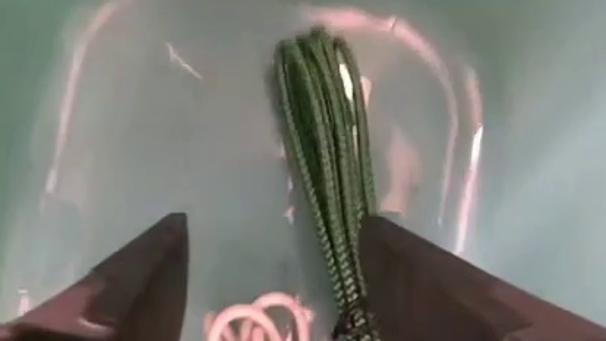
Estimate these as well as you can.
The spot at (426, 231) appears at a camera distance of 16.4 cm.
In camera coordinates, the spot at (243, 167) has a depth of 15.7 cm.
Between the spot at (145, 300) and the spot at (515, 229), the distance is 13.6 cm.
